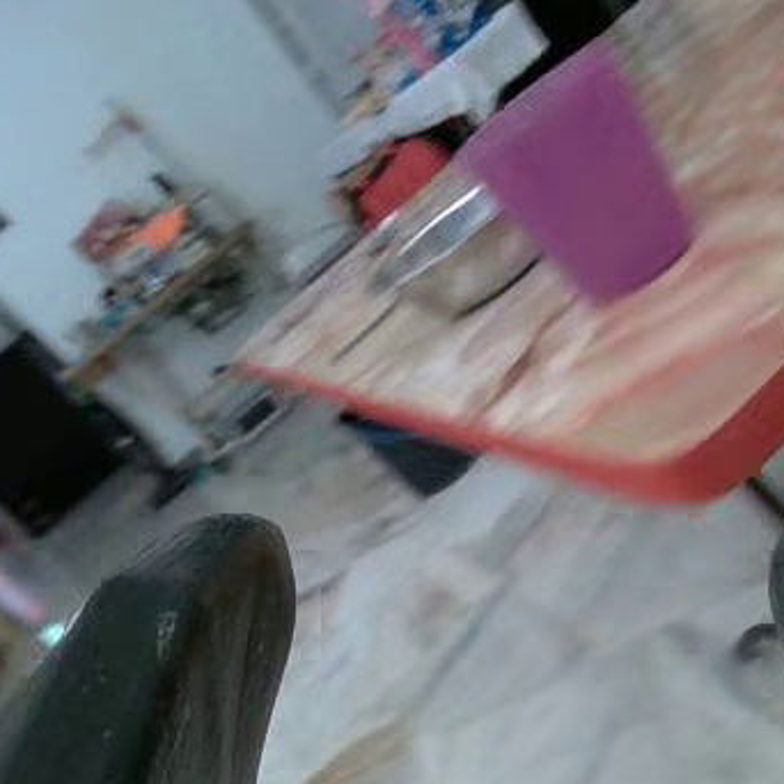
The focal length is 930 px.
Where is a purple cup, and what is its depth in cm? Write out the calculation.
Pixel: (601, 170)
Endpoints: (533, 234), (653, 131)
Apparent size = √((653 − 533)² + (234 − 131)²) = 158 px
Actual size ≈ 6.2 cm
Depth = focal length × actual size ÷ apparent size = 930 × 6.2 ÷ 158 = 36.5 cm
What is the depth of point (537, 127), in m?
0.34
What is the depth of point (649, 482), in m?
0.26
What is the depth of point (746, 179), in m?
0.39
